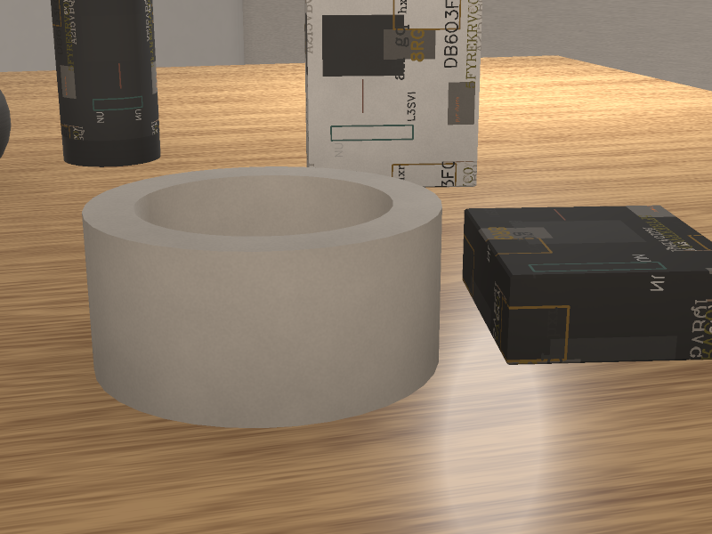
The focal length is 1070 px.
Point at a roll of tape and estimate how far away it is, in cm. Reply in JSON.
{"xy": [263, 295], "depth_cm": 27.0}
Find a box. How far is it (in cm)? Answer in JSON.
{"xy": [590, 283], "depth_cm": 31.5}
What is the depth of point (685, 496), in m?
0.25
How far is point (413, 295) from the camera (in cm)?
29.3
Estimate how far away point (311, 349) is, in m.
0.28
